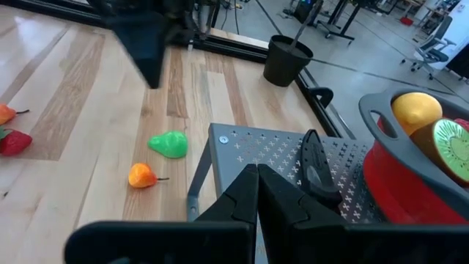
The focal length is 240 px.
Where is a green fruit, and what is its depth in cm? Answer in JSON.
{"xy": [168, 143], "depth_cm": 36.3}
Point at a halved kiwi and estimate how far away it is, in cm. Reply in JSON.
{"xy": [440, 138], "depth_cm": 16.6}
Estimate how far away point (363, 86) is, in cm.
328.2
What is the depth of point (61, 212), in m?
0.26
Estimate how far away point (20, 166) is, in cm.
28.5
